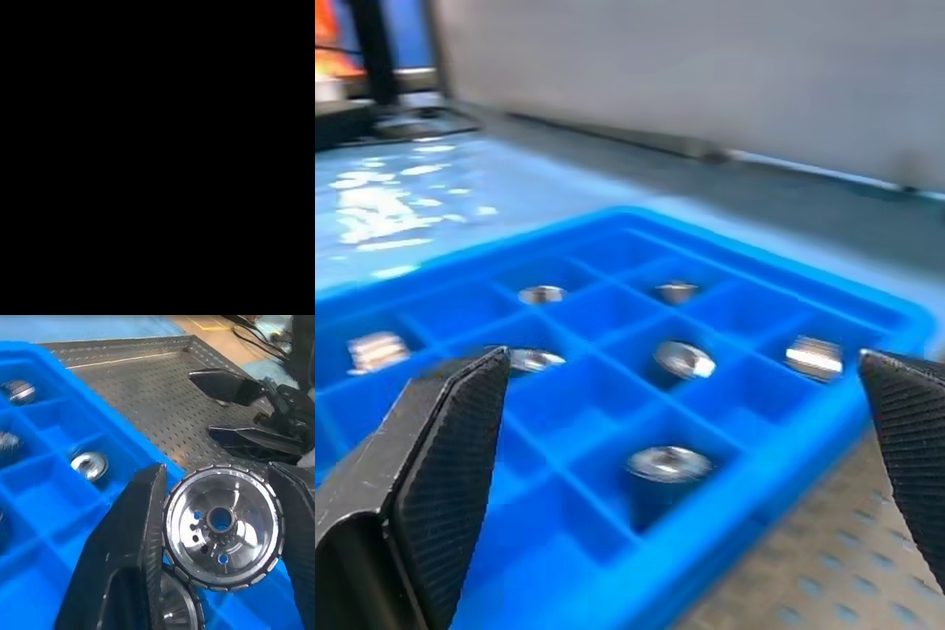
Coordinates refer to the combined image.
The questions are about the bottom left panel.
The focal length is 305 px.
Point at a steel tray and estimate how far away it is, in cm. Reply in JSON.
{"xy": [145, 389], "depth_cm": 45.3}
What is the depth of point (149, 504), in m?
0.079
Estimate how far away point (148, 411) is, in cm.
41.2
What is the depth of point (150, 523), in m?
0.075
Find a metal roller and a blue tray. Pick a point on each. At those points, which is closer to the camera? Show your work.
Metal roller: at (222, 526), depth ≈ 9.1 cm
Blue tray: at (37, 505), depth ≈ 23.1 cm
Comparison: 9.1 < 23.1
Answer: metal roller
